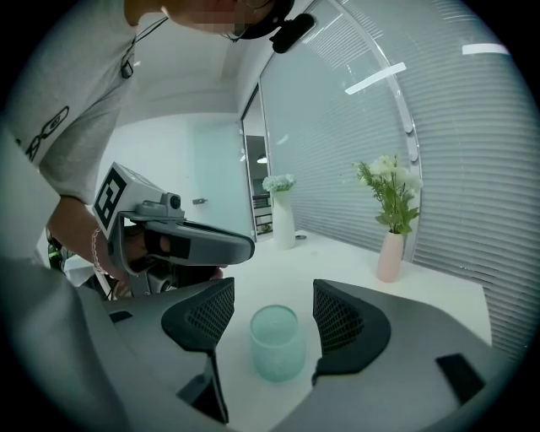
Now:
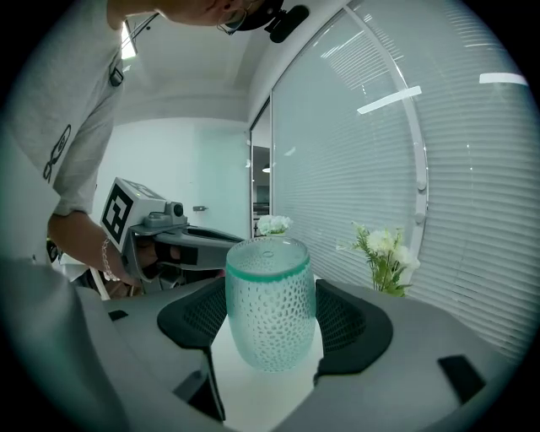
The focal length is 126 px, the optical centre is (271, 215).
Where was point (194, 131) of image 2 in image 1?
[186, 127]
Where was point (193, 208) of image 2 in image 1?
[193, 201]
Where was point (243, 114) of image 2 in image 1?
[232, 105]
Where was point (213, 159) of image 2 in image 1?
[207, 152]
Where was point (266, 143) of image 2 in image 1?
[259, 132]
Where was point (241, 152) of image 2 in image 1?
[235, 142]
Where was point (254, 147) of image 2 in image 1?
[247, 136]
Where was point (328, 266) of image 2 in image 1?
[335, 230]
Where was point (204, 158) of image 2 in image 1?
[199, 152]
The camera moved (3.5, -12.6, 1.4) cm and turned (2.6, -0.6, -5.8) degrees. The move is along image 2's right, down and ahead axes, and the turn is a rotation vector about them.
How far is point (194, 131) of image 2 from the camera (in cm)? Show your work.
In image 1: (186, 127)
Lens distortion: too large to triangulate
Depth ~ 160.7 cm
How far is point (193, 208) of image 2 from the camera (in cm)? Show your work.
In image 1: (193, 201)
Lens distortion: too large to triangulate
Depth ~ 167.8 cm
